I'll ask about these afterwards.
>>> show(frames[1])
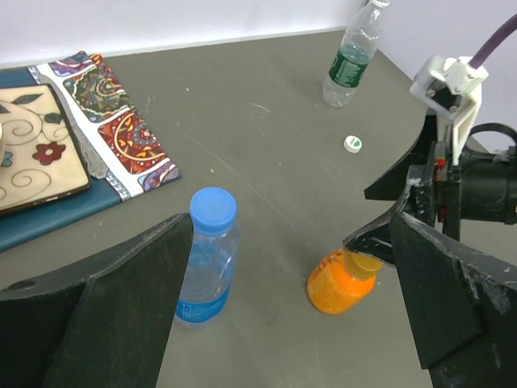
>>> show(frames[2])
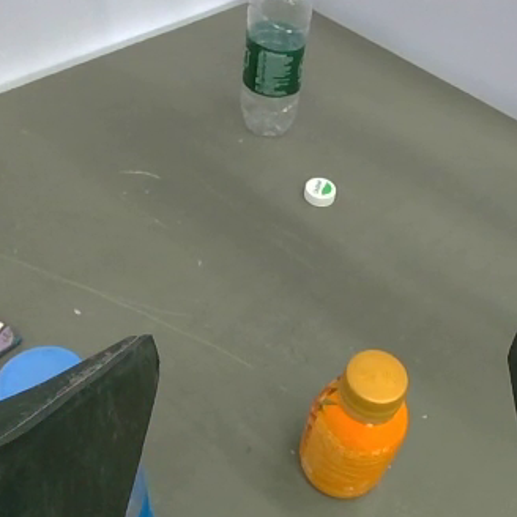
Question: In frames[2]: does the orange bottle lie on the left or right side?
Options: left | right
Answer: right

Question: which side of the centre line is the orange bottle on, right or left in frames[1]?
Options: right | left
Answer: right

